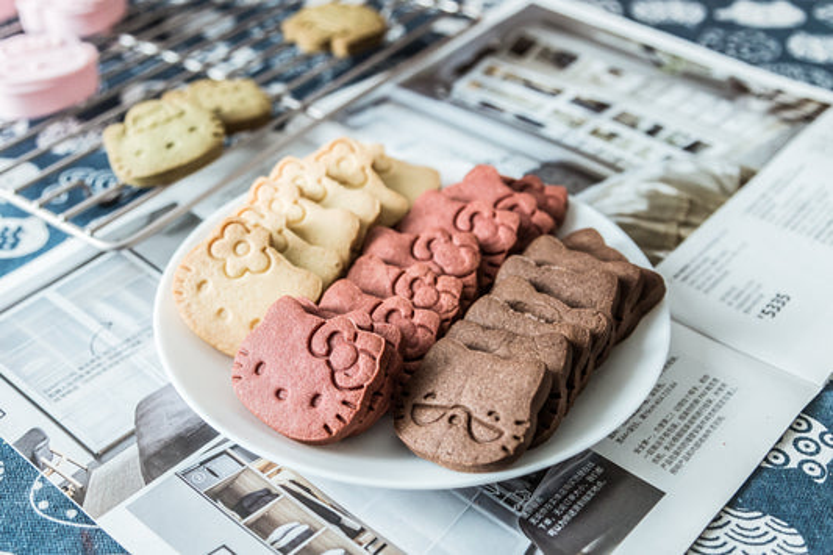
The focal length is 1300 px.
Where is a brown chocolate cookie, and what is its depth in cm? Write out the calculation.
Location: (535, 327)
Edges: (477, 300), (594, 366)
Apparent size = sqrt((594 - 477)^2 + (366 - 300)^2) = 134 px
Real size: about 5.3 cm
Distance = focal length * real size / apparent size = 1300 * 5.3 / 134 = 51.4 cm
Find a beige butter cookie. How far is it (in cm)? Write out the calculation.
Location: (235, 283)
Edges: (180, 313), (285, 258)
Apparent size = sqrt((285 - 180)^2 + (313 - 258)^2) = 119 px
Real size: about 4.9 cm
Distance = focal length * real size / apparent size = 1300 * 4.9 / 119 = 53.5 cm
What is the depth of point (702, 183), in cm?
67.6
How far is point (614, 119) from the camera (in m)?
0.730
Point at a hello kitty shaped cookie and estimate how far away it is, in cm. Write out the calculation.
Location: (310, 374)
Edges: (235, 363), (382, 382)
Apparent size = sqrt((382 - 235)^2 + (382 - 363)^2) = 148 px
Real size: about 5.6 cm
Distance = focal length * real size / apparent size = 1300 * 5.6 / 148 = 49.2 cm
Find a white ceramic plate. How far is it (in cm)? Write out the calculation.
Location: (378, 441)
Edges: (182, 394), (655, 380)
Apparent size = sqrt((655 - 182)^2 + (394 - 380)^2) = 473 px
Real size: about 18.3 cm
Distance = focal length * real size / apparent size = 1300 * 18.3 / 473 = 50.3 cm
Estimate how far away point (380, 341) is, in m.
0.488
